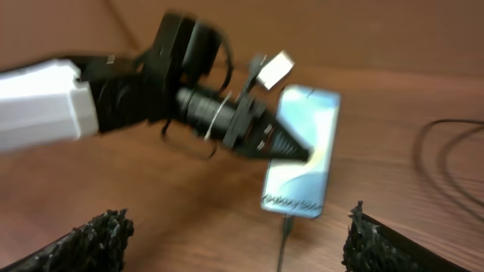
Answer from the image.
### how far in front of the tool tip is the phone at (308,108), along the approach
0.229 meters along the approach axis.

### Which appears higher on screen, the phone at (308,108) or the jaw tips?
The phone at (308,108) is higher in the 2D image.

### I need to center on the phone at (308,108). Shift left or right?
That's right.

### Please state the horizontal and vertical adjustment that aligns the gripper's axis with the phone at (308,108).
It's 0.086 meters to the right and 0.028 meters down.

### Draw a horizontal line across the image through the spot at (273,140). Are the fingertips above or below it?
In the image, the fingertips are below the spot at (273,140).

